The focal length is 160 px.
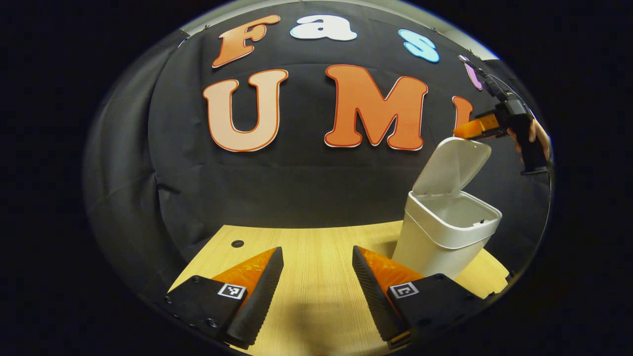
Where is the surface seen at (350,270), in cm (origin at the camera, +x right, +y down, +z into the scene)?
(11.2, 32.1, 42.4)

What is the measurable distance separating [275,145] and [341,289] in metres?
0.540

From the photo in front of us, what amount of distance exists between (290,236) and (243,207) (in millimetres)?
229

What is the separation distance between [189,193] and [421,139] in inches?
35.80

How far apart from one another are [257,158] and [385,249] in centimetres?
58.8

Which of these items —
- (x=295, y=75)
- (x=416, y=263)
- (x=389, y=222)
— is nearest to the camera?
(x=416, y=263)

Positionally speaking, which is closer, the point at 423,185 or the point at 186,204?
the point at 423,185

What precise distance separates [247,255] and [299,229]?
0.839ft

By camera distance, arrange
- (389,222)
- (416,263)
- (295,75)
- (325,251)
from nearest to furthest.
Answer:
1. (416,263)
2. (295,75)
3. (325,251)
4. (389,222)

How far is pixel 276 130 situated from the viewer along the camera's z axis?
0.448 metres

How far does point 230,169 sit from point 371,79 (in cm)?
58.2

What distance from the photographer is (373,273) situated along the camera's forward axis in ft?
0.297

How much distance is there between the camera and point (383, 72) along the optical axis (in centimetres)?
36.3

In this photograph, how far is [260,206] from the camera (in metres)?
0.577

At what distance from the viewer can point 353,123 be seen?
45.1 centimetres

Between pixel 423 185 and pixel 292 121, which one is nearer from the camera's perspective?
pixel 423 185

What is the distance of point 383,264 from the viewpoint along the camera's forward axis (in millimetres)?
102

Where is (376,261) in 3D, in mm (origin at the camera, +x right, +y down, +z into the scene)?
(50, 75, 108)

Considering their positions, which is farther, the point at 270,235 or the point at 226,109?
the point at 270,235

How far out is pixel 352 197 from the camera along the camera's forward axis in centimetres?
57.3

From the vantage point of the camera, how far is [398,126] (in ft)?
1.475

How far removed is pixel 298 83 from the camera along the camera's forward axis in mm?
387

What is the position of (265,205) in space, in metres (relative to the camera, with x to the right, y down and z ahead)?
(-0.192, 0.105, 0.575)
